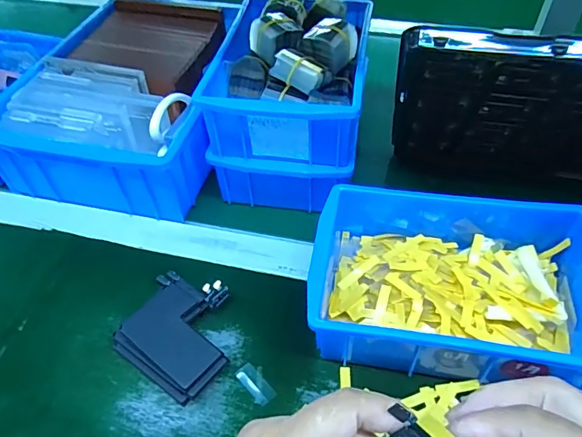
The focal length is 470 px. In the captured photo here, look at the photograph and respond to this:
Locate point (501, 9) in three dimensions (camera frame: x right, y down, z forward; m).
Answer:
(0.348, -0.344, 0.790)

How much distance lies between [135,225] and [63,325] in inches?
4.42

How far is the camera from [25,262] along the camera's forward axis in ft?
1.379

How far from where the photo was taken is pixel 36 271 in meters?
0.414

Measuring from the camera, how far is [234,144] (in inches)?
16.00

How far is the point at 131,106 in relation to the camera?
0.458m

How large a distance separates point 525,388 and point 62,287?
0.362 metres

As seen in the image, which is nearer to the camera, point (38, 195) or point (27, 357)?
point (27, 357)

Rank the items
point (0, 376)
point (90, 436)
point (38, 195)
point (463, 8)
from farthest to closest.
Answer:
point (463, 8), point (38, 195), point (0, 376), point (90, 436)

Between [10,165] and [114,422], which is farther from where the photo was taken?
[10,165]

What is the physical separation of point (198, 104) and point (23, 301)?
22.1 centimetres

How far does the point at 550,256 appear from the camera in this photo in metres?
0.375

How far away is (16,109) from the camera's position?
1.490ft

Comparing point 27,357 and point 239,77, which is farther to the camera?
point 239,77

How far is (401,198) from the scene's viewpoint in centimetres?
39.6

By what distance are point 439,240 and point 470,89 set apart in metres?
0.129

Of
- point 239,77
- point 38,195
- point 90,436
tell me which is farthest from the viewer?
point 38,195

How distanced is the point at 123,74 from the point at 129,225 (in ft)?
0.509

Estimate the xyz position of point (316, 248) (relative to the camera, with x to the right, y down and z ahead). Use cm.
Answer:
(1.9, 2.2, 33.9)

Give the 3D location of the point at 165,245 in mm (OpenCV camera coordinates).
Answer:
(-115, 25, 428)

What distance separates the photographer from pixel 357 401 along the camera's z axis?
0.185 metres

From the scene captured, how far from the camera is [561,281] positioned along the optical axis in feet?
1.210

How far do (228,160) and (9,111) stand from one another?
22.0cm
